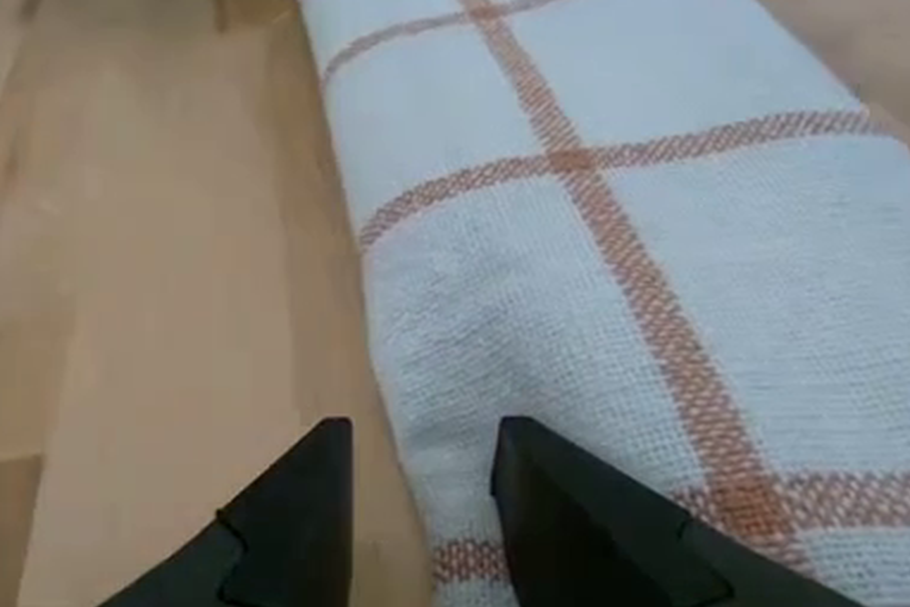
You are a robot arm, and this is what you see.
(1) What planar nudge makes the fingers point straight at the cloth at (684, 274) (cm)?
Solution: About 4.1 centimetres right and 2.0 centimetres up.
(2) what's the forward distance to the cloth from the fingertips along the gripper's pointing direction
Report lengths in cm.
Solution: About 2.3 centimetres, forward only.
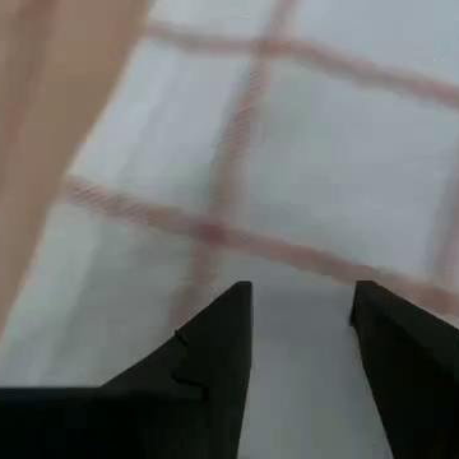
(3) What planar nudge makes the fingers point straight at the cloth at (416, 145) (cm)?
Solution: About 3.5 centimetres right and 3.5 centimetres up.
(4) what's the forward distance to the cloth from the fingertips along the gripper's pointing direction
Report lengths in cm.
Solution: About 3.4 centimetres, forward only.
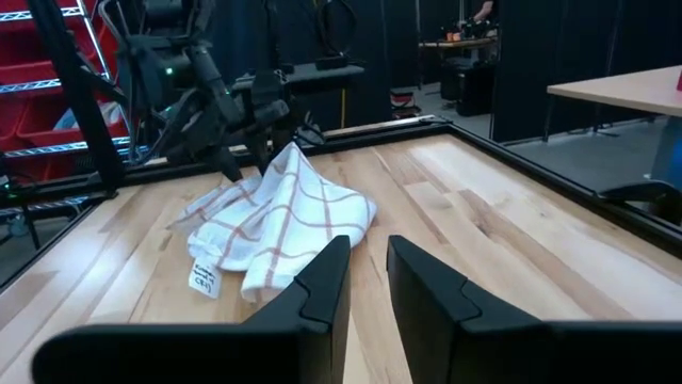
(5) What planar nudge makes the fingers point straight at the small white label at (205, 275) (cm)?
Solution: About 16.3 centimetres left and 16.8 centimetres down.
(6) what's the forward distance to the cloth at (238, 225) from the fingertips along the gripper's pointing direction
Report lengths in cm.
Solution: About 29.8 centimetres, forward only.
